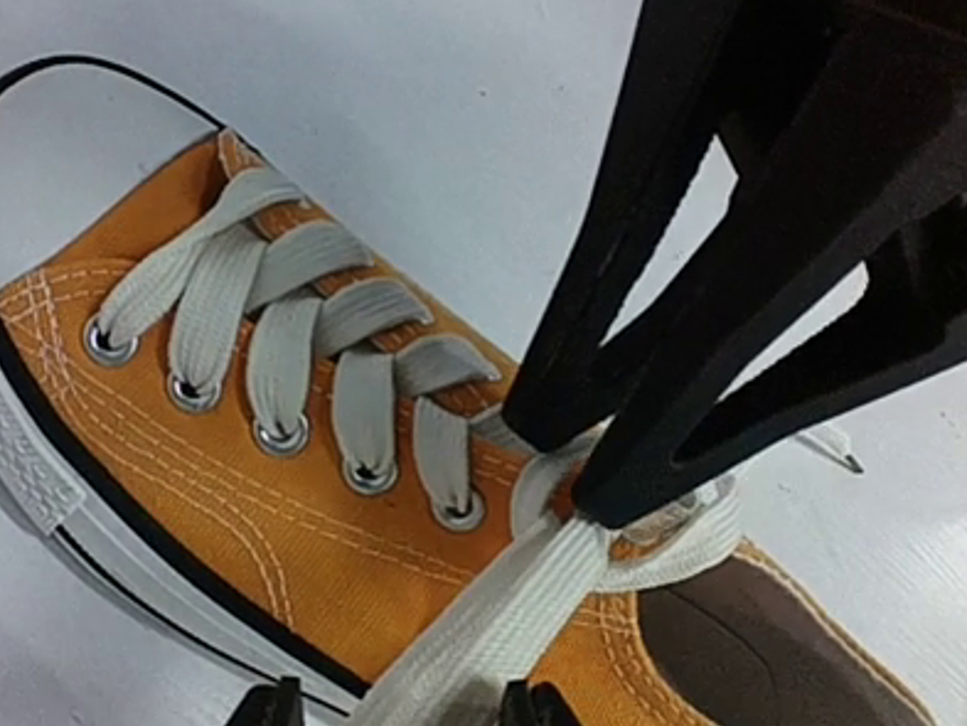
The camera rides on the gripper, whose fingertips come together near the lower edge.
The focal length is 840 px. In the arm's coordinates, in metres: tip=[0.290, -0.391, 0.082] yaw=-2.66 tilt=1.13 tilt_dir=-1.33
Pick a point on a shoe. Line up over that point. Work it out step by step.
Shoe: pixel (237, 476)
Spot straight below the gripper: (413, 711)
Offset right in the picture ~ -0.015 m
Offset up in the picture ~ 0.043 m
Picture right, in the arm's axes = (cos(yaw), sin(yaw)) = (cos(-2.66), sin(-2.66)) = (-0.886, -0.463)
Picture up, in the arm's axes = (-sin(yaw), cos(yaw)) = (0.463, -0.886)
Move = offset right * picture right + offset up * picture up = -0.015 * (-0.886, -0.463) + 0.043 * (0.463, -0.886) = (0.033, -0.031) m
New position = tip + move = (0.290, -0.391) + (0.033, -0.031) = (0.323, -0.422) m
Length of the move = sqrt(0.033**2 + (-0.031)**2) = 0.045 m
Lined up already (within 0.02 m)? 0.045 >= 0.02, so no
